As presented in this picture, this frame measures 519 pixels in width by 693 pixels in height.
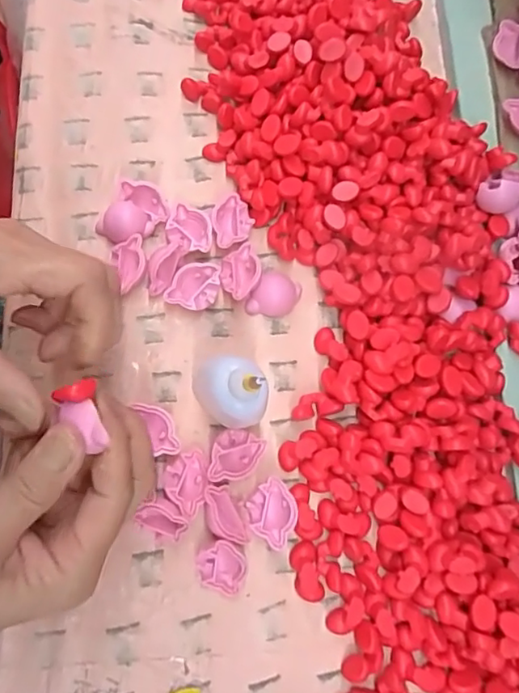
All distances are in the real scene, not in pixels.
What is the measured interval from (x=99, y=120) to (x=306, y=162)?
147 millimetres

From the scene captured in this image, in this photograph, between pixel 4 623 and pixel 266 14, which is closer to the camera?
pixel 4 623

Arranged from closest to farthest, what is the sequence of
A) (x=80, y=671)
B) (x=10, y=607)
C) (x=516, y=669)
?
(x=10, y=607), (x=80, y=671), (x=516, y=669)

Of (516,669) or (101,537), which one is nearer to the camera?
(101,537)

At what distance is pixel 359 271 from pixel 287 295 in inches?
1.90

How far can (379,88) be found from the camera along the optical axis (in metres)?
0.35

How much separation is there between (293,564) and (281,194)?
0.22 meters

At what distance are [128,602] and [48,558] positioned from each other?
0.318 ft

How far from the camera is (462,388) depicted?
0.36m

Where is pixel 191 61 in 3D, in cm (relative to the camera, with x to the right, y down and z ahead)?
(-5.0, -20.8, 37.9)

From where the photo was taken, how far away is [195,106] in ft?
1.23

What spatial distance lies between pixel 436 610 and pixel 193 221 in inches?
10.63

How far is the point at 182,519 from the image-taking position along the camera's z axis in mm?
311

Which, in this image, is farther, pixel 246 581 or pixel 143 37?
pixel 143 37

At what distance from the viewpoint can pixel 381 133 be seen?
13.58 inches

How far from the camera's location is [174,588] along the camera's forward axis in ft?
1.08

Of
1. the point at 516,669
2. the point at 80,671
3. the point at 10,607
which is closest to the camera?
the point at 10,607

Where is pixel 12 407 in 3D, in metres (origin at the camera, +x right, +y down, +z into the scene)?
(-0.108, 0.026, 0.233)

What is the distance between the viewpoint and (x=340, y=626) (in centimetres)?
34.2

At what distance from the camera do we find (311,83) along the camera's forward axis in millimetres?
353

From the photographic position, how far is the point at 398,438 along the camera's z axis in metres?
0.34

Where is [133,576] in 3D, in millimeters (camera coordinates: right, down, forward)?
(-74, 129, 325)

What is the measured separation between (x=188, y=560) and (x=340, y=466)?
104mm
